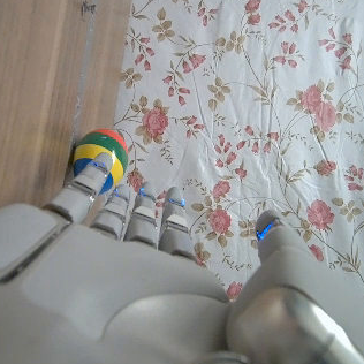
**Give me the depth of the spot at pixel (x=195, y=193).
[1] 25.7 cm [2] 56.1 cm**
[2] 56.1 cm

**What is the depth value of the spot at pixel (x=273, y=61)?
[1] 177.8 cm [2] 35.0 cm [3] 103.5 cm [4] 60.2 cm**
[4] 60.2 cm

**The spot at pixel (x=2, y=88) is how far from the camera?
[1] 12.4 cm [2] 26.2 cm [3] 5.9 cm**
[1] 12.4 cm

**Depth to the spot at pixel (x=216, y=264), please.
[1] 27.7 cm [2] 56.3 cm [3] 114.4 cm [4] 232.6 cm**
[2] 56.3 cm

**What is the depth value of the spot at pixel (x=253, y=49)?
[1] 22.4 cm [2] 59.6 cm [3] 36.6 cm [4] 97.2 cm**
[2] 59.6 cm

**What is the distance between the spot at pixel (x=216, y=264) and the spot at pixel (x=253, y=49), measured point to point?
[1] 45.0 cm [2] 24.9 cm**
[1] 45.0 cm

